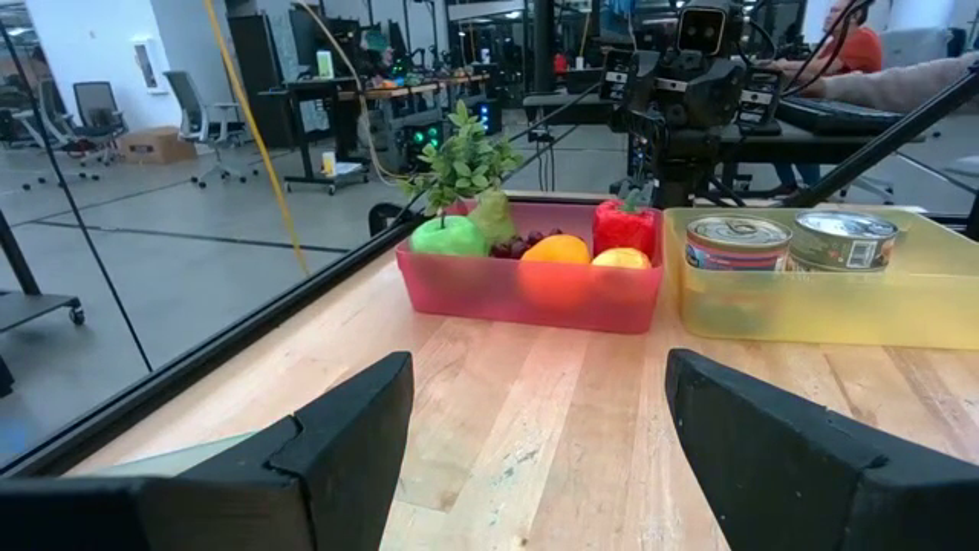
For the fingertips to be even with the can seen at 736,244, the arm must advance 0.29 meters.
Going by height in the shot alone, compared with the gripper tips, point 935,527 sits lower.
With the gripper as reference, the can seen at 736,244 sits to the right.
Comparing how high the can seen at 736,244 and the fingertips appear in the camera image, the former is higher.
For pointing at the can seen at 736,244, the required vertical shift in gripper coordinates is down.
